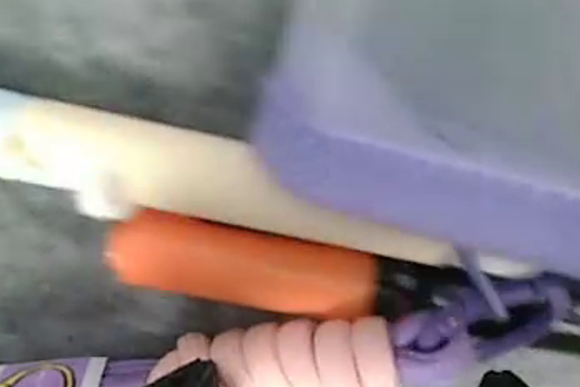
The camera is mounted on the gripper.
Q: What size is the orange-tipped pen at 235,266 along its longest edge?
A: 4.5 centimeters
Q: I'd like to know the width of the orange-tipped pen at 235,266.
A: 1.3 centimeters
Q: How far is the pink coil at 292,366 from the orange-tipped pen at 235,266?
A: 1.9 centimeters
